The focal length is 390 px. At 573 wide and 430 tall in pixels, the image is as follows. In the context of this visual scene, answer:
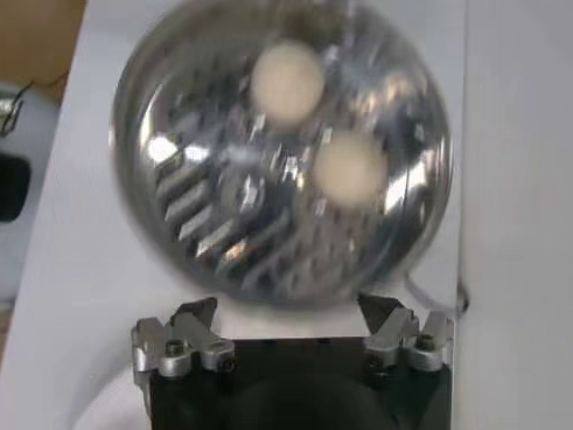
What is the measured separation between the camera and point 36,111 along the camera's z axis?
3.258 ft

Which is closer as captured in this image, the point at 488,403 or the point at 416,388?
the point at 416,388

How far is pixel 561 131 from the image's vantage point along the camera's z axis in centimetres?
63.5

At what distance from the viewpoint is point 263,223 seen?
0.384m

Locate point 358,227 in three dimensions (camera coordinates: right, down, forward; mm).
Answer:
(75, 13, 403)

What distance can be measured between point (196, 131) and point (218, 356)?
0.283 metres

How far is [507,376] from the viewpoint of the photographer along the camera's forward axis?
53.1cm

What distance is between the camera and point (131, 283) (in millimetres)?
489

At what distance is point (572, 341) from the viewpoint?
1.834 ft

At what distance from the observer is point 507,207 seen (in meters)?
0.582

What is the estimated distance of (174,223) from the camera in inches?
14.42

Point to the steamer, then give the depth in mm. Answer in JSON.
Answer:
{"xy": [172, 222], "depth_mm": 366}

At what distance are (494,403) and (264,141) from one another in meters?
0.466

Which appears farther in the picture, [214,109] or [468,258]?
[468,258]

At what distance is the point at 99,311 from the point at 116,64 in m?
0.337

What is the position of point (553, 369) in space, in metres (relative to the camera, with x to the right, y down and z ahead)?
(0.380, 0.220, 0.544)

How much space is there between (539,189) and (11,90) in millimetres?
1224

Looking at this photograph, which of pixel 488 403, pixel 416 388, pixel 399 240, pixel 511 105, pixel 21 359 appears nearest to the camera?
pixel 416 388
